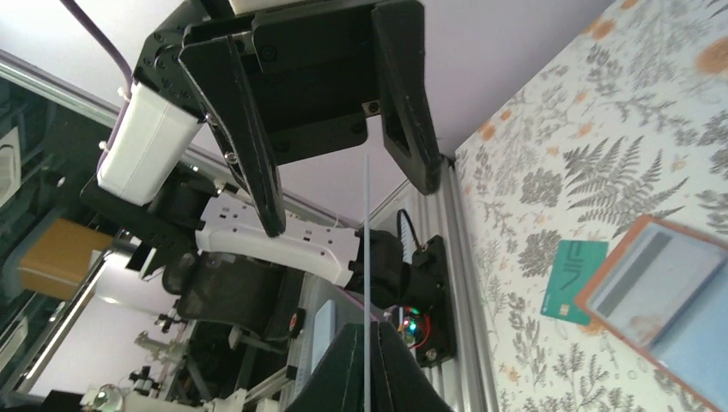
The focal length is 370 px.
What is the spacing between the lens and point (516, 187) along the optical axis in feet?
1.655

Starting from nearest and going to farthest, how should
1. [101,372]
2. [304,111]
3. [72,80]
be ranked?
[304,111] → [72,80] → [101,372]

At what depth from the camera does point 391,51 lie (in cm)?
13.8

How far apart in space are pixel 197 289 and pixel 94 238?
220.5 centimetres

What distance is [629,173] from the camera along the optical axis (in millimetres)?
371

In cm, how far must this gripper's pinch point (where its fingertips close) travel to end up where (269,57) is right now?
12.0

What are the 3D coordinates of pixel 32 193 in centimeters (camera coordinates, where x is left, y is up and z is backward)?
(312.9, 14.8, -342.1)

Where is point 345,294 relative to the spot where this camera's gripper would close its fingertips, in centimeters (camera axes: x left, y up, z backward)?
(4.5, -15.1, -70.1)

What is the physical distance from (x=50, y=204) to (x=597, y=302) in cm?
480.4

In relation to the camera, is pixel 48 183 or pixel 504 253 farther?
pixel 48 183

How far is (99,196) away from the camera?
0.380 meters

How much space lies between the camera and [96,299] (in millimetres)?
3127

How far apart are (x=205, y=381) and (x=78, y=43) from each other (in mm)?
2472

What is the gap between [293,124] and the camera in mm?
180

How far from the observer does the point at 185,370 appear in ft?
8.292

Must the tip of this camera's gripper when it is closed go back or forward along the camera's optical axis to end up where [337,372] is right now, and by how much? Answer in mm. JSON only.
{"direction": "back", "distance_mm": 30}

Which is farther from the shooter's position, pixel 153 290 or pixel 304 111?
pixel 153 290

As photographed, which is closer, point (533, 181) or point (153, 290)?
point (533, 181)

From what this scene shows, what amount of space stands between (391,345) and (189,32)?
0.485 feet

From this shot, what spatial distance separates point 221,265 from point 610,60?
227.0 centimetres

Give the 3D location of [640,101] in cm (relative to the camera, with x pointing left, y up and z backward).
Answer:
(-29.8, 11.7, -39.6)

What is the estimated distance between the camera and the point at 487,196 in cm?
55.0

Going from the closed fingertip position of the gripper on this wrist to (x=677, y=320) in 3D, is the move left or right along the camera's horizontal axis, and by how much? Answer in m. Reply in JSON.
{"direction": "right", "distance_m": 0.234}

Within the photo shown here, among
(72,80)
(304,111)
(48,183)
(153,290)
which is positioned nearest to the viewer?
(304,111)

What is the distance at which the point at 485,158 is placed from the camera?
0.593 metres

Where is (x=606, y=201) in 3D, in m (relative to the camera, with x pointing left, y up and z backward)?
(-0.250, 0.008, -0.380)

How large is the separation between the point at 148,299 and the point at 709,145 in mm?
3753
